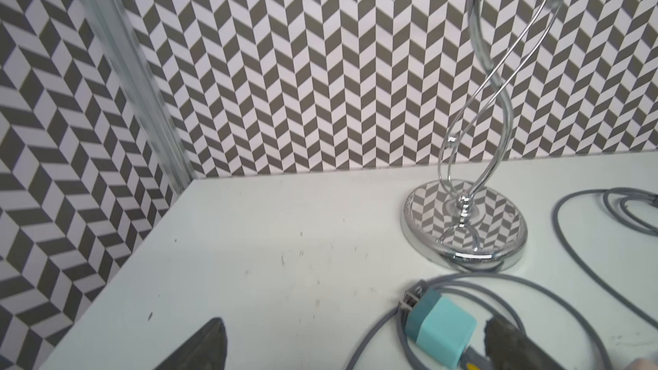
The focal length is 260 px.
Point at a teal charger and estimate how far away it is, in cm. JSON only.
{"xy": [441, 332], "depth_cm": 21.4}
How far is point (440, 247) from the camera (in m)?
0.297
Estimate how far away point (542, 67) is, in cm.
39.7
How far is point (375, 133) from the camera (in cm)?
45.0
